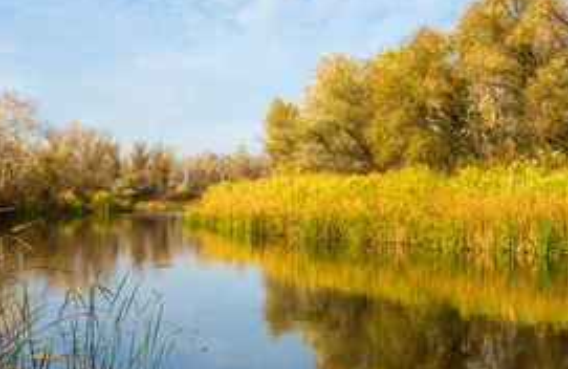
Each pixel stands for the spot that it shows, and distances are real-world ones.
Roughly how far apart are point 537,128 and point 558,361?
22364mm

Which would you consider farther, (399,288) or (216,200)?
(216,200)

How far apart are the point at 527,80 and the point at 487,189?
34.5 feet

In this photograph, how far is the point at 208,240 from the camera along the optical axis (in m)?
29.3

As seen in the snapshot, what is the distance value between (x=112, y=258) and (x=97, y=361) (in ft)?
45.8

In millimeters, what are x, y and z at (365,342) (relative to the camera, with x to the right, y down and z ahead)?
(1025, 1964, 9571)

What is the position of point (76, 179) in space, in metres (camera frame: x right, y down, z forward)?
(-16.34, -0.46, 61.07)

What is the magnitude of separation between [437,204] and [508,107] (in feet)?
38.8

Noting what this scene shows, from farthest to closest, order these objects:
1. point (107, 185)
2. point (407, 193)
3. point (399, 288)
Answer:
point (107, 185)
point (407, 193)
point (399, 288)

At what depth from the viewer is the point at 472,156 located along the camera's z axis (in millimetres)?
33631

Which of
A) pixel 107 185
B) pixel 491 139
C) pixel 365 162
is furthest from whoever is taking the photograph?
pixel 107 185

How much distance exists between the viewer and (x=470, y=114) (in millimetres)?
33265

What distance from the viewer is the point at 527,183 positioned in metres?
21.0

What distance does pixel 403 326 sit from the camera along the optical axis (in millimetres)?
10449

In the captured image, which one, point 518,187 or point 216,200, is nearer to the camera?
point 518,187

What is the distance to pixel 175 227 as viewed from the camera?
129 ft

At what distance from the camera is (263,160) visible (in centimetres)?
7938

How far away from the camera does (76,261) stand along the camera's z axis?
1950 centimetres

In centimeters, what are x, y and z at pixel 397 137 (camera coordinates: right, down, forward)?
(534, -223, 3576)

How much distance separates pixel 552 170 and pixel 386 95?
1226 centimetres

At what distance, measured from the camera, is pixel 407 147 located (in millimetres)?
36446

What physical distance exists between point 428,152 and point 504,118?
4.16 meters

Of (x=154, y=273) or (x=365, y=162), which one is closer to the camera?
(x=154, y=273)
